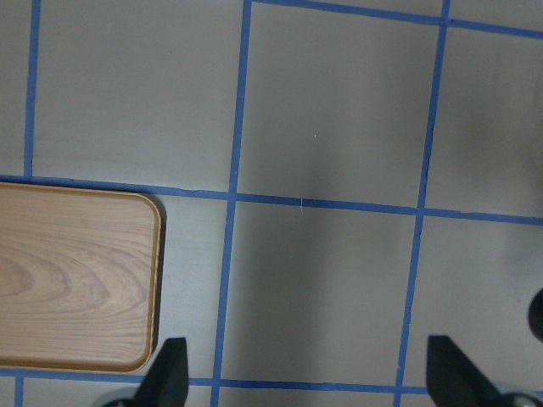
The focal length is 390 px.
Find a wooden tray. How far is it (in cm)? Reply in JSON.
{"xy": [80, 249], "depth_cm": 47.5}
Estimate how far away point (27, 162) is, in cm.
46.4
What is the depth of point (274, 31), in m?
0.475
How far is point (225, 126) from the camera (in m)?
0.479
